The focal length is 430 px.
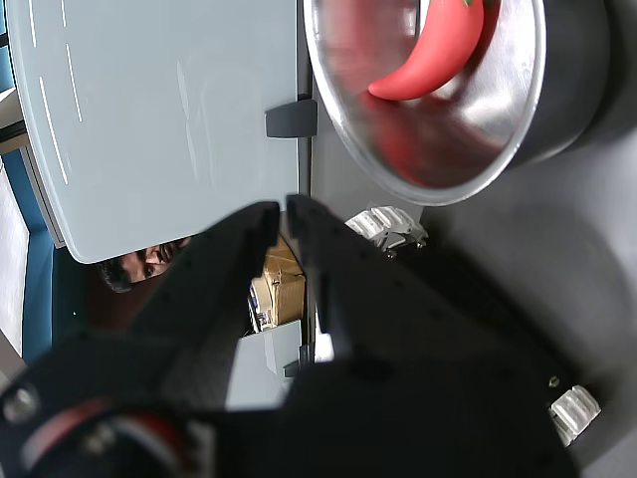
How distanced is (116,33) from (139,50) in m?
0.038

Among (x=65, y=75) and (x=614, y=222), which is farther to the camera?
(x=65, y=75)

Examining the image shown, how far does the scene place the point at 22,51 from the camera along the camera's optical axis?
347 millimetres

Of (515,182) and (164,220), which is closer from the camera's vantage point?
(515,182)

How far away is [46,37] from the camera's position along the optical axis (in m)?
0.353

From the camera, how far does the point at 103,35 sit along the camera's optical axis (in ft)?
1.274

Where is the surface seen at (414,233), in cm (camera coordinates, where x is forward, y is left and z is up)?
(38.3, -9.6, 0.8)

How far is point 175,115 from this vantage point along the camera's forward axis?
1.637 feet

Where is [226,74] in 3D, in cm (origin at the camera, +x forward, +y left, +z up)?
(49.3, 10.1, 20.8)

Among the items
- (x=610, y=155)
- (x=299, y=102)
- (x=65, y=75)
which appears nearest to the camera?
(x=610, y=155)

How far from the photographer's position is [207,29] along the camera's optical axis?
0.442m

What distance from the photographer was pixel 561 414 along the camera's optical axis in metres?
0.210

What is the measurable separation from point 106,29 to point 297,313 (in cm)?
63.0

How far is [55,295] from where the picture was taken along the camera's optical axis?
11.778 feet

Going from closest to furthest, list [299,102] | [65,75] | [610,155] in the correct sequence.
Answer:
[610,155] < [65,75] < [299,102]

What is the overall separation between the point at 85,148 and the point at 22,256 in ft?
13.608

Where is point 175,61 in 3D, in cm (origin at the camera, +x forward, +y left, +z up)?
(45.2, 15.7, 21.4)

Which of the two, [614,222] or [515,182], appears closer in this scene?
[614,222]

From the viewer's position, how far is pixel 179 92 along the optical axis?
1.580ft

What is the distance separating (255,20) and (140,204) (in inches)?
11.43

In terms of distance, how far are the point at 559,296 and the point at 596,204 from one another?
7.8 centimetres

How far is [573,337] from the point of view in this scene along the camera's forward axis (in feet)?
0.843

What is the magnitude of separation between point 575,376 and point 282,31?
48.7cm
